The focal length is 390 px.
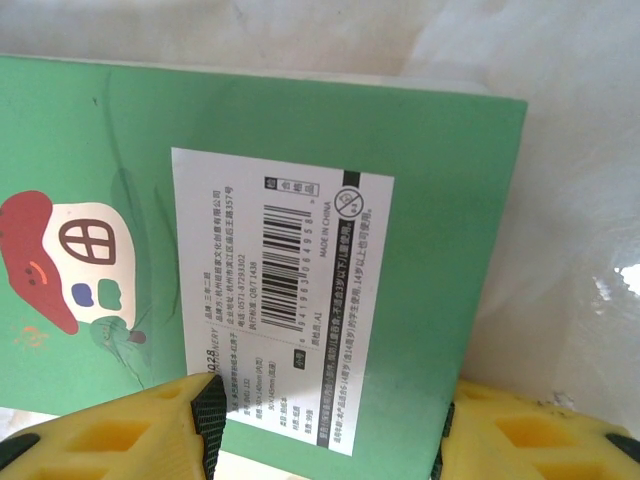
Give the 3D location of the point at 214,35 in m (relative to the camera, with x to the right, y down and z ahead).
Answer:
(-0.021, -0.041, 0.077)

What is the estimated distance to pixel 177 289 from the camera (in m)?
0.081

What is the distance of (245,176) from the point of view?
68 millimetres

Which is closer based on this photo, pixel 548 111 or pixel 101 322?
pixel 548 111

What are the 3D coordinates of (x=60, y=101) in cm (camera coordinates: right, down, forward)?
(-4.8, -2.7, 7.2)

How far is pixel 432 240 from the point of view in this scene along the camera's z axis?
0.063 m

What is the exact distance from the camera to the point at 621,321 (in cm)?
7.2

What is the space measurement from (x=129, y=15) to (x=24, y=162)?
0.037 metres

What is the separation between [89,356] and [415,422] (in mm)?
78

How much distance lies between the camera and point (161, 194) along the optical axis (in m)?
0.074

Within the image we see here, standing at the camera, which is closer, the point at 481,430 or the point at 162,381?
the point at 481,430

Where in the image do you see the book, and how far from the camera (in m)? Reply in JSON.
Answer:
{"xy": [441, 220], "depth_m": 0.062}

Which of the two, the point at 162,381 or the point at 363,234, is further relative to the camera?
the point at 162,381

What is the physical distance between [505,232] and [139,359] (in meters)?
0.084

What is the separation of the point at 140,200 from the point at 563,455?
8.3cm

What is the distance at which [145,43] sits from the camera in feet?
0.271

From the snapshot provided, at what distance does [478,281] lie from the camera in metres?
0.064

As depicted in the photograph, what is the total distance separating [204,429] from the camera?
8.2 centimetres
